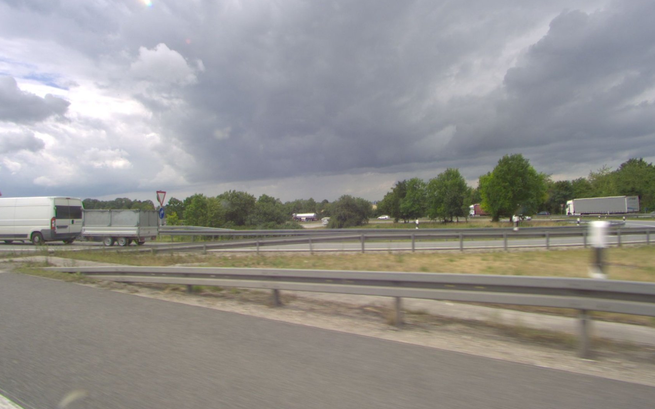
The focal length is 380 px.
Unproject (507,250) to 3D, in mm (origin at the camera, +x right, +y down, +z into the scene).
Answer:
(7288, 1817, 15637)

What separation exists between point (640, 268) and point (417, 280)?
7.24m

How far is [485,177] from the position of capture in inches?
3099

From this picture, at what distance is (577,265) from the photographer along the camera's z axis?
1124 cm

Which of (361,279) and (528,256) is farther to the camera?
(528,256)

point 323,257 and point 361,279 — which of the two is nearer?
point 361,279

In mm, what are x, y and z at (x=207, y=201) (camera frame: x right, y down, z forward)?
(-25190, -468, 78527)

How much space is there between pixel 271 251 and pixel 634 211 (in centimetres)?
8663

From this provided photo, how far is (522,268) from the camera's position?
10.6m

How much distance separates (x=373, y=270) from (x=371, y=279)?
1037 mm

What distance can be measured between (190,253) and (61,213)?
9.25m

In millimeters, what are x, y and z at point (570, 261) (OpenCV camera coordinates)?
(7648, 1737, 12210)

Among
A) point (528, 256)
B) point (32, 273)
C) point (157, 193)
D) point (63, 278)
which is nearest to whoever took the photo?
point (63, 278)

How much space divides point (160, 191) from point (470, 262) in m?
20.0

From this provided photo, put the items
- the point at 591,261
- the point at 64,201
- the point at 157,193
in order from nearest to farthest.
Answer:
1. the point at 591,261
2. the point at 64,201
3. the point at 157,193

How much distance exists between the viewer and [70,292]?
6.82 meters

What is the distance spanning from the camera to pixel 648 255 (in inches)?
538

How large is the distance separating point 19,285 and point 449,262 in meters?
11.1

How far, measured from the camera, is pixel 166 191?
25.2 metres

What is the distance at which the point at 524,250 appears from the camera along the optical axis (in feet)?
52.1

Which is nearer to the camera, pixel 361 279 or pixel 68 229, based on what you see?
pixel 361 279

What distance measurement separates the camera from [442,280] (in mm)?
9026

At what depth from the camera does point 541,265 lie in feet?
36.6
